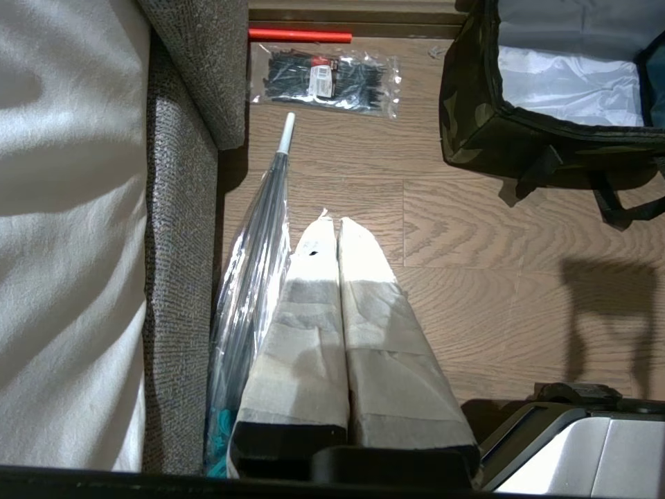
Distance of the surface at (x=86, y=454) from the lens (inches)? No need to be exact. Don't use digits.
Nine inches.
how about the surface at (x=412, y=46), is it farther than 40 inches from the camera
Nope.
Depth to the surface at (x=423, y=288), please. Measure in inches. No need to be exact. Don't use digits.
Twenty-six inches.
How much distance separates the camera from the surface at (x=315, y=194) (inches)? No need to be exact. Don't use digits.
Twenty-seven inches.
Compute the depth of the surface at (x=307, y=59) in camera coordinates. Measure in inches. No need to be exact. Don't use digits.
Twenty-eight inches.
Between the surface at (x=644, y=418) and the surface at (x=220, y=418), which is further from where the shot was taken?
The surface at (x=220, y=418).
